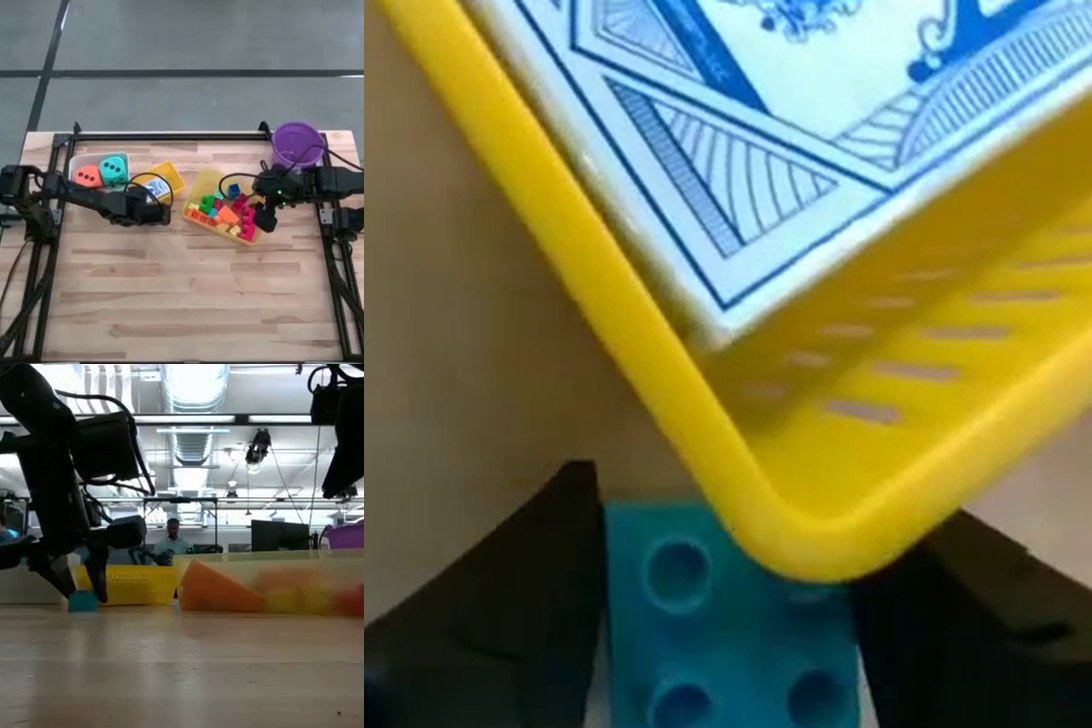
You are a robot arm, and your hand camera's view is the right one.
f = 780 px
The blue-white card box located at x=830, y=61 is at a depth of 82 millimeters.
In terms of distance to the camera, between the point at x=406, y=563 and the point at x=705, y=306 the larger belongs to the point at x=406, y=563.
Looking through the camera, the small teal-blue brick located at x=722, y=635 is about 91 millimeters away.
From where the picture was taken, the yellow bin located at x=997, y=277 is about 91 millimeters away.
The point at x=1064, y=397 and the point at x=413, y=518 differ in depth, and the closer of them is the point at x=1064, y=397.
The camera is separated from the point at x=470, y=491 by 107 millimeters.
